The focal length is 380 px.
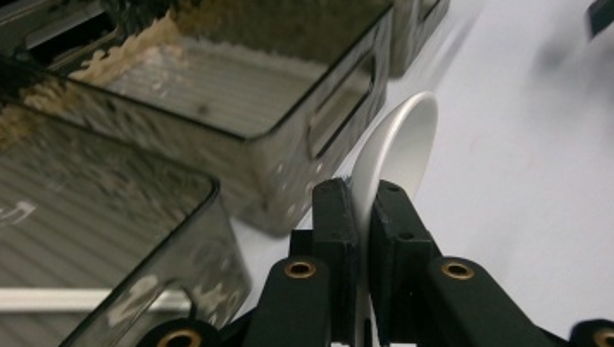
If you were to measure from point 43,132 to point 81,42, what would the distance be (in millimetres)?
165

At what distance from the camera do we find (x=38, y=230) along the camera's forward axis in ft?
0.780

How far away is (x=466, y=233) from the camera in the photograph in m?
0.206

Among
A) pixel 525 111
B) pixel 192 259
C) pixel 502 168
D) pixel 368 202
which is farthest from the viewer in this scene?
pixel 525 111

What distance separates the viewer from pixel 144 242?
0.221m

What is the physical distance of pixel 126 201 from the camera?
0.218 m

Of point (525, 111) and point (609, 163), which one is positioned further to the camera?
point (525, 111)

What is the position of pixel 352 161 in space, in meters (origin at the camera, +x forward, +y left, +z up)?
(0.252, -0.031, 0.008)

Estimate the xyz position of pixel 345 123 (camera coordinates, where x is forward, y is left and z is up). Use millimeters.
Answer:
(234, -24, 31)

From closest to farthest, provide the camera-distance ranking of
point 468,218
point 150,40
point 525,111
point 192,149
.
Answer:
1. point 192,149
2. point 468,218
3. point 525,111
4. point 150,40

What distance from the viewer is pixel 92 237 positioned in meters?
0.229

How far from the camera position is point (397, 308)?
0.254 ft

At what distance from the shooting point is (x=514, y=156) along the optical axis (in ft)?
0.795

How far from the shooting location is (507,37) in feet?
1.124

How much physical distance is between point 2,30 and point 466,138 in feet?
1.146

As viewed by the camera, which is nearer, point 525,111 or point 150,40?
point 525,111

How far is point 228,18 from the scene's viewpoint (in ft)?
1.115

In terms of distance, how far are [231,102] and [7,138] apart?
156 mm

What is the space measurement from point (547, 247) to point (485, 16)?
27.1cm

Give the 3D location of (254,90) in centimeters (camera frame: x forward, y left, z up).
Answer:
(32.3, 4.4, 7.0)

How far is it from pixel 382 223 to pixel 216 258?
0.094 meters

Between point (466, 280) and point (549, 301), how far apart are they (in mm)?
148

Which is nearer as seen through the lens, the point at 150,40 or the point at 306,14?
the point at 306,14
